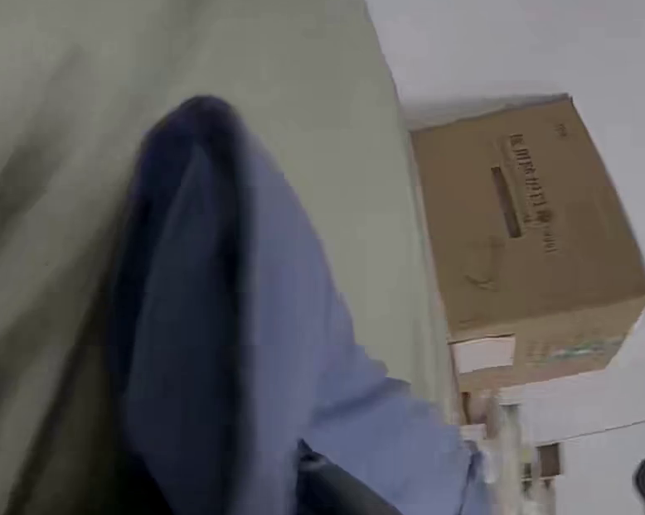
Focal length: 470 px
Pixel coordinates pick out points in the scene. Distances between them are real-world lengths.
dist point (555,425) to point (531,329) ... 90 inches.
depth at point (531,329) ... 39 inches.
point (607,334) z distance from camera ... 41 inches.
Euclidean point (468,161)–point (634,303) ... 22 inches.
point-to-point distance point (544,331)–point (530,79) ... 26 inches.
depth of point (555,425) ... 109 inches.
